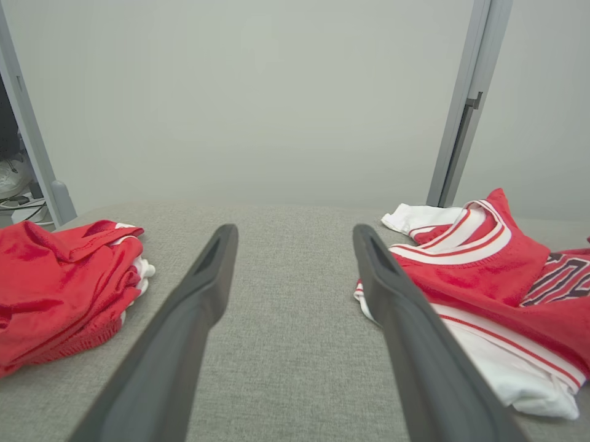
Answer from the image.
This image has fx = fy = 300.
the desk leg @ (29, 135) minus the point at (533, 368) depth (centimetres) ... 55.8
depth reading for the point at (17, 360) (centimetres) ... 18.3
depth reading for the point at (550, 390) (centimetres) ... 17.4
